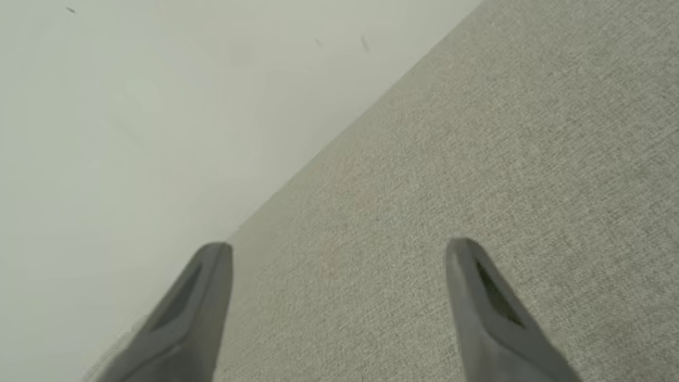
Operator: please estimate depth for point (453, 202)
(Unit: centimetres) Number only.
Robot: 24.7
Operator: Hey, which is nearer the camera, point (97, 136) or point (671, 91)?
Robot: point (671, 91)
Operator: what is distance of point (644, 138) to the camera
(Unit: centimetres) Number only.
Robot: 18.5
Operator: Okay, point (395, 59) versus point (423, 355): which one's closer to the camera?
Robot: point (423, 355)
